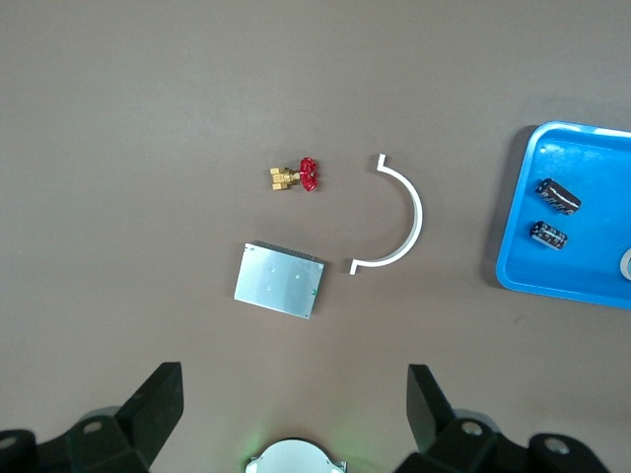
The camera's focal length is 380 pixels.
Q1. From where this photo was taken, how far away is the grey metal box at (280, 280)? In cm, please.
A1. 62.2 centimeters

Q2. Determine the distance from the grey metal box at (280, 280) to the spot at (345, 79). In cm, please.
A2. 33.2 centimeters

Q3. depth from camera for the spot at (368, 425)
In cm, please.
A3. 70.8 centimeters

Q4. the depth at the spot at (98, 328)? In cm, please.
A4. 70.1 centimeters

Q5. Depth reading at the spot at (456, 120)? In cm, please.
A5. 59.1 centimeters

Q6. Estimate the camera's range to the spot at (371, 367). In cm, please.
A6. 68.4 centimeters

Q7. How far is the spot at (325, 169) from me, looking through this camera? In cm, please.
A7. 61.9 centimeters

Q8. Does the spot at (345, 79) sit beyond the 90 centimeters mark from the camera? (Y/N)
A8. N

